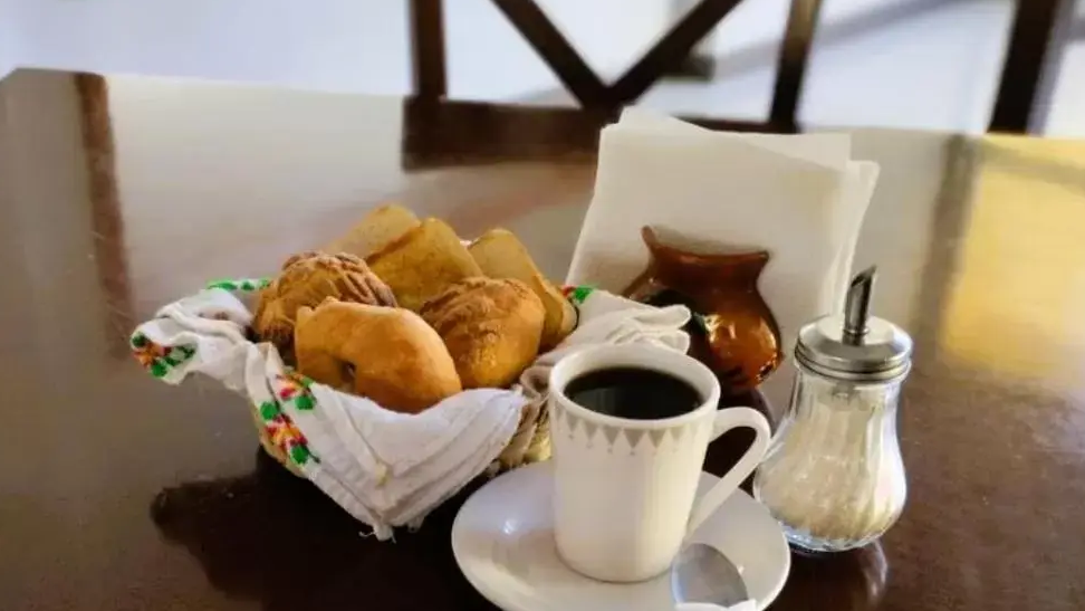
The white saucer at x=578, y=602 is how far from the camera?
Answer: roughly 87.6cm
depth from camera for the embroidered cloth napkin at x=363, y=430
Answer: roughly 91.5cm
